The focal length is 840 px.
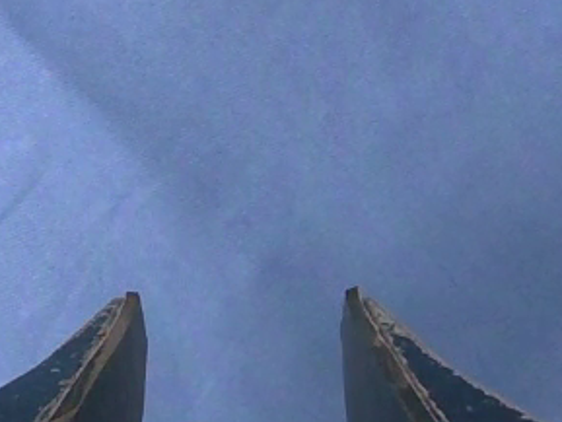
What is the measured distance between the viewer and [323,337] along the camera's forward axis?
0.669ft

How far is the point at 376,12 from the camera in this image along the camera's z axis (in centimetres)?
19.9

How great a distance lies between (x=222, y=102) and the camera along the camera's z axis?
197mm

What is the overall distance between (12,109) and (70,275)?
41 millimetres

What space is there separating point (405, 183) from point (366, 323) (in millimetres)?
81

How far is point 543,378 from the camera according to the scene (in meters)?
0.21

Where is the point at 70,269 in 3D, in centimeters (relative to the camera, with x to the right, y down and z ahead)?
(-5.0, 1.4, 19.8)

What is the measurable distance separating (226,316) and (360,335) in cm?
8.2

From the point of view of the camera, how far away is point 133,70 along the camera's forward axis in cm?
19.5

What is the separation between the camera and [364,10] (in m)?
0.20

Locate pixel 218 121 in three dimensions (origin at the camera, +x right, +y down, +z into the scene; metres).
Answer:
(-0.015, -0.021, 0.198)

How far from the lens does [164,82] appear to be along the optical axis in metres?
0.20

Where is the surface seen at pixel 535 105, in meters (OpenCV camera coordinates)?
(0.061, -0.025, 0.203)

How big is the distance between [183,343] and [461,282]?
6.9cm

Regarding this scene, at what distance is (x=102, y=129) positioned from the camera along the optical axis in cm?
19.6

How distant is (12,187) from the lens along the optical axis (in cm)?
19.5

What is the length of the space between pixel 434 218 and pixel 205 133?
59 millimetres

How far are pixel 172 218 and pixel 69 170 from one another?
0.088ft
